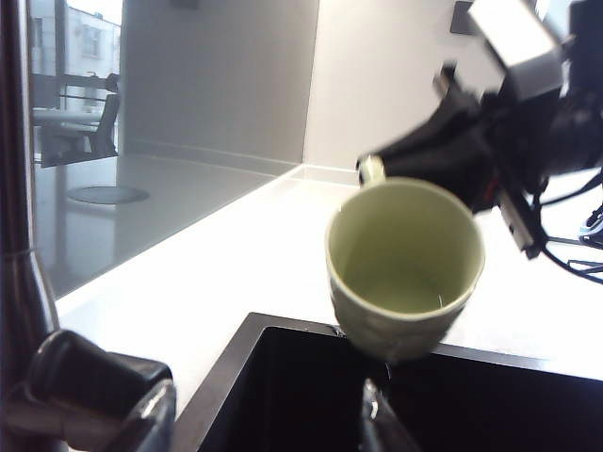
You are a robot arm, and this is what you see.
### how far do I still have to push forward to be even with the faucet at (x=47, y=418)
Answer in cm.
Around 5.6cm to go.

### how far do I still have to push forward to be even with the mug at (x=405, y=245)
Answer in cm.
Around 19.4cm to go.

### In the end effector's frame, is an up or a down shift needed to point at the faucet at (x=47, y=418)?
Shift down.

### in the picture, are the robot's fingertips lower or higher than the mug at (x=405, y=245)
The robot's fingertips are lower in the picture.

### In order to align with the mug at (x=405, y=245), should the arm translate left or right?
It's right for the mug at (x=405, y=245).

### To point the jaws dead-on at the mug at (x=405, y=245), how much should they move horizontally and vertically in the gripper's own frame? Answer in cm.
Move 7.5cm right and 7.8cm down.

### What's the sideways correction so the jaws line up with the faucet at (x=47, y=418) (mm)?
Best guess: 105mm left.

